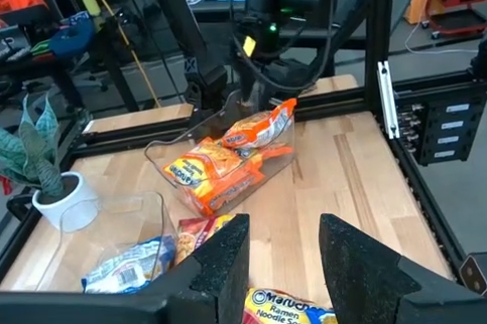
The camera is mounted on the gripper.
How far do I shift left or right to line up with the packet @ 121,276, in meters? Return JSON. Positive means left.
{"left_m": 0.201}
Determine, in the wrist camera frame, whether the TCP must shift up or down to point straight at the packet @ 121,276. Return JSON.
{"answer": "down"}
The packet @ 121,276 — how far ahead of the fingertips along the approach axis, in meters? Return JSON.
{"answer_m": 0.292}
